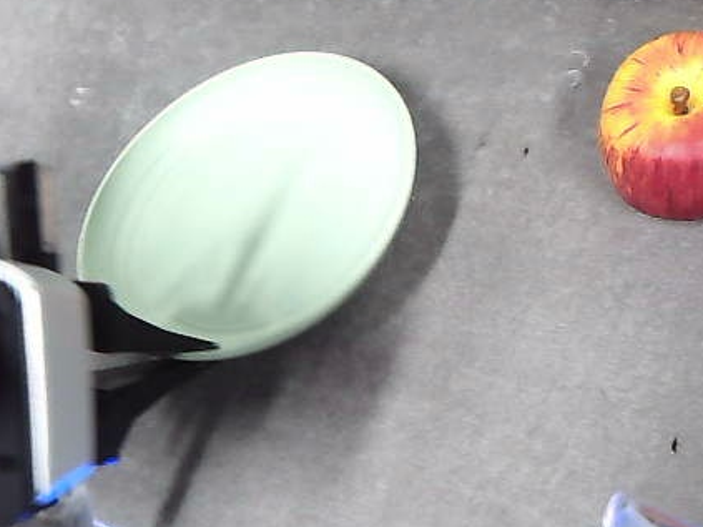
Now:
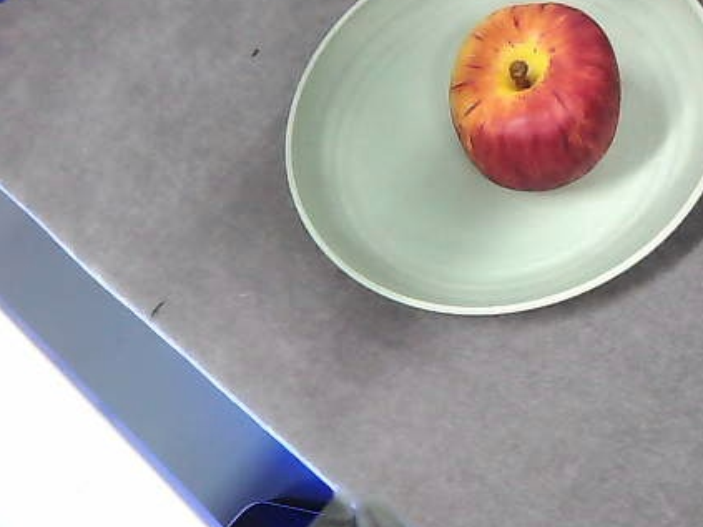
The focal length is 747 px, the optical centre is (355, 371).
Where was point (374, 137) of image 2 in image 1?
[162, 261]
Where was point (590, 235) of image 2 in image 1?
[348, 285]
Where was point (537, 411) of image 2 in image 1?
[345, 443]
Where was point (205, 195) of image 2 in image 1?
hidden
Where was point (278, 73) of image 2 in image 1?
[74, 235]
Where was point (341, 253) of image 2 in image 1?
hidden
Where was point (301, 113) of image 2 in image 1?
[91, 261]
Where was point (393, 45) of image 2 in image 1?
[157, 184]
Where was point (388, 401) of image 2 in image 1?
[223, 477]
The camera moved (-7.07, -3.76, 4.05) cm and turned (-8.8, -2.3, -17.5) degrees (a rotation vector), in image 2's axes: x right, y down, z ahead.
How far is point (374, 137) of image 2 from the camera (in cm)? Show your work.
In image 1: (162, 261)
Lens distortion: small
Without the rotation = (162, 261) rotated by (8.8, 2.3, 17.5) degrees = (247, 92)
Parallax in x = 247 − 374 = -127 px
Pixels from centre = 247 − 355 = -108 px
Depth = (focal length × move right − pixels from centre × move ahead) / parallax = (747 × (-7.07) − (-108) × 4.05) / (-127) = (-5281.29 − (-437.4)) / (-127) = -4843.89 / (-127) = 38.1 cm
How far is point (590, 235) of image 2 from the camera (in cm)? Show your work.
In image 1: (348, 285)
Lens distortion: small
Without the rotation = (348, 285) rotated by (8.8, 2.3, 17.5) degrees = (423, 174)
Parallax in x = 423 − 590 = -167 px
Pixels from centre = 423 − 355 = 68 px
Depth = (focal length × move right − pixels from centre × move ahead) / parallax = (747 × (-7.07) − 68 × 4.05) / (-167) = (-5281.29 − 275.4) / (-167) = -5556.69 / (-167) = 33.3 cm
